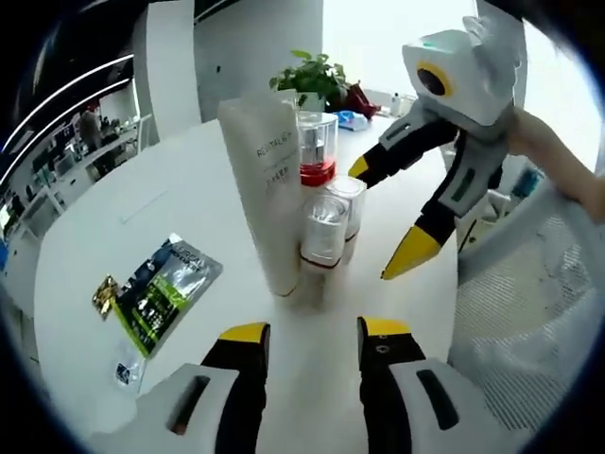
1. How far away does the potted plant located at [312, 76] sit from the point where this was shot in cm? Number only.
68.0
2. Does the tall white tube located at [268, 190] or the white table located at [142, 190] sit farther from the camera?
white table
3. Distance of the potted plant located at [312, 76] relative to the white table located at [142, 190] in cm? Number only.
77.1
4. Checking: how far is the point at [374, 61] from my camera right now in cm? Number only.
155.1
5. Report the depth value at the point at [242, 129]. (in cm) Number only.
7.5
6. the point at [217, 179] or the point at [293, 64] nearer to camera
point at [217, 179]
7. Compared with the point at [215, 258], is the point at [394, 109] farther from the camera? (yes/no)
Yes
